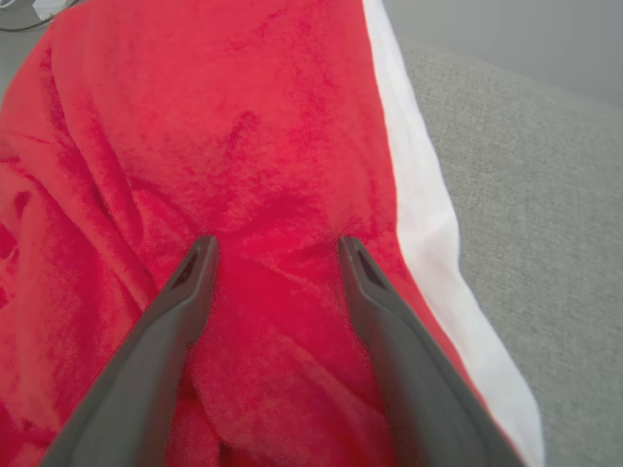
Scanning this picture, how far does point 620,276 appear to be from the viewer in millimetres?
152

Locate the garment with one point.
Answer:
[263, 150]

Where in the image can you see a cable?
(17, 30)

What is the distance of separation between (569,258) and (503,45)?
41.6cm

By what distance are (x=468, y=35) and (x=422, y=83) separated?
0.315 meters

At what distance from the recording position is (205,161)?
105 mm

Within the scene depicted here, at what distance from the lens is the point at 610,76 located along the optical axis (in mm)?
413

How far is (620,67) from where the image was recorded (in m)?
0.404

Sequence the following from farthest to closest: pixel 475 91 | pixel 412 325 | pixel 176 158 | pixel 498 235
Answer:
pixel 475 91
pixel 498 235
pixel 176 158
pixel 412 325

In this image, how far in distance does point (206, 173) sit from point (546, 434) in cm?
15.6

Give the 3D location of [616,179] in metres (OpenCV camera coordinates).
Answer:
(0.174, -0.031, 0.184)

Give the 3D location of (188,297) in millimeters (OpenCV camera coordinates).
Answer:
(-31, 16, 78)

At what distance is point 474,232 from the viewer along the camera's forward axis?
16.0 cm

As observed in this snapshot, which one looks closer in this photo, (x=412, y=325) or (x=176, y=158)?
(x=412, y=325)

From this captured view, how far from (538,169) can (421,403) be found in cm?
17.7

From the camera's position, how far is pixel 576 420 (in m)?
0.122

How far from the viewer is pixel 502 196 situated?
172 millimetres

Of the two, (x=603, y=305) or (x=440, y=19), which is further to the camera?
(x=440, y=19)

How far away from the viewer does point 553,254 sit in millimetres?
156
